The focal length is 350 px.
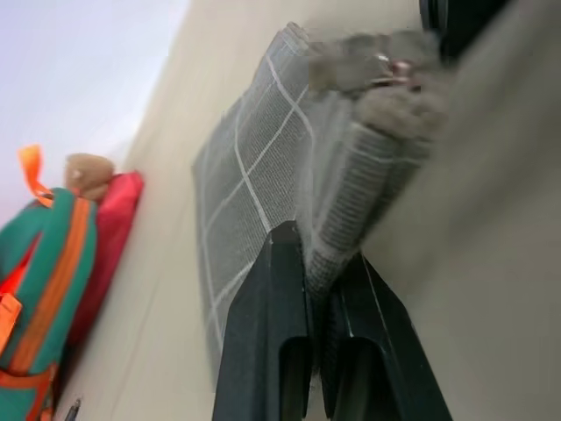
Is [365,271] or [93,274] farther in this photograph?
[93,274]

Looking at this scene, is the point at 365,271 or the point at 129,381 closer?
the point at 365,271

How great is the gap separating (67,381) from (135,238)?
181mm

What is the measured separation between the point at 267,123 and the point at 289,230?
8.8cm

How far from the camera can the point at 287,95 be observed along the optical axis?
0.146 m

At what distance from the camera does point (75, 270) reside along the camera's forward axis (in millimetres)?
329

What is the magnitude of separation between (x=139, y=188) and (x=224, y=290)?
12.26 inches

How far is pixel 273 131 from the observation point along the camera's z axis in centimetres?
14.8

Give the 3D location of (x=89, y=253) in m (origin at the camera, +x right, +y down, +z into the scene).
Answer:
(-0.180, 0.041, 0.336)

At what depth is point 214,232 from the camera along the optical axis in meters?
0.166

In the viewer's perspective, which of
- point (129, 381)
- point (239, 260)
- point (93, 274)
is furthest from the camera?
point (93, 274)

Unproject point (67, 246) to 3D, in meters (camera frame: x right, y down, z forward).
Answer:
(-0.198, 0.032, 0.328)

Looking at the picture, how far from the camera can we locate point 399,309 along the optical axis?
0.063m

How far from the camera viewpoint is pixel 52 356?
33.8 centimetres

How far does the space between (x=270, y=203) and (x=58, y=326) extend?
1.004ft

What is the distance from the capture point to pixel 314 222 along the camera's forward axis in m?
0.063

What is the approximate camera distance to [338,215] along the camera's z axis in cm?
5.9

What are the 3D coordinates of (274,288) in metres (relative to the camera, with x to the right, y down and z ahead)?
(0.000, 0.014, 0.063)

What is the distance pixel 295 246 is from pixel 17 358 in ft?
1.227

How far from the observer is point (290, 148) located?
13.1cm

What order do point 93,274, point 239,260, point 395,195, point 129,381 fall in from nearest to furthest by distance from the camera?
point 395,195 → point 239,260 → point 129,381 → point 93,274

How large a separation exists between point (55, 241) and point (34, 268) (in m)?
0.029

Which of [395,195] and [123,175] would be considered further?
[123,175]
